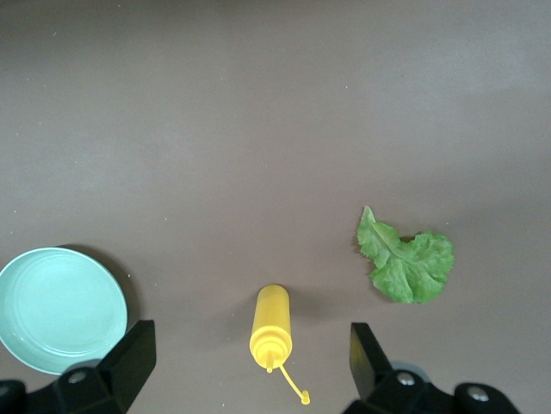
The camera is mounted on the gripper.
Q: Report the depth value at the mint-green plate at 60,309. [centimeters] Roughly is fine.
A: Maybe 51cm.
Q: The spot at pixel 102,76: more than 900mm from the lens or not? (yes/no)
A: No
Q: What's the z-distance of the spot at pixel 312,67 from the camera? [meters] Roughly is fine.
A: I'd say 0.46m.
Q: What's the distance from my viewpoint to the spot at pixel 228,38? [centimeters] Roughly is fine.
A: Its depth is about 45cm.
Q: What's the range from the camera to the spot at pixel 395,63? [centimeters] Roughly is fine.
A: The spot at pixel 395,63 sits about 46cm away.
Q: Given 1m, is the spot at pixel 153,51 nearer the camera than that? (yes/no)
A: Yes
